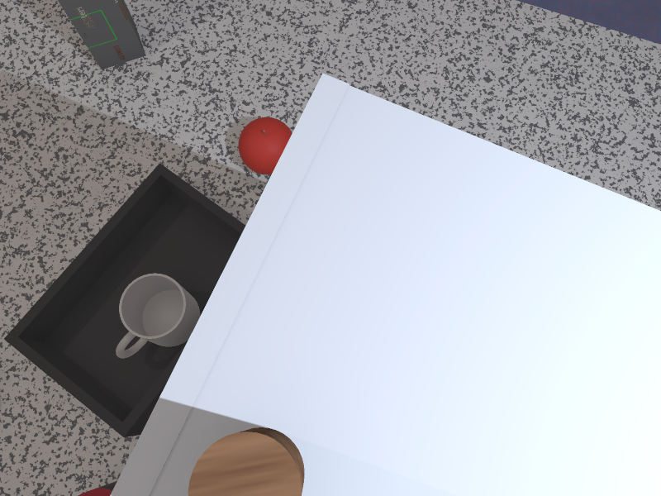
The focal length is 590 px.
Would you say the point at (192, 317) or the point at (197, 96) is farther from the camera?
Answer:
point at (197, 96)
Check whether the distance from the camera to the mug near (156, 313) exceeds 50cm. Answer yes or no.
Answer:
Yes
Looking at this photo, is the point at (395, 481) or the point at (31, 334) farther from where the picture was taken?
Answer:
point at (31, 334)
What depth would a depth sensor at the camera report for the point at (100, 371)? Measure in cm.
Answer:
81.0
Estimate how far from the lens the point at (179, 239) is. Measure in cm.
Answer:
86.2
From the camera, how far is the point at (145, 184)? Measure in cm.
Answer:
80.7
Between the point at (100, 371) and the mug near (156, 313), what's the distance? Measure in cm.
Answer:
10.7
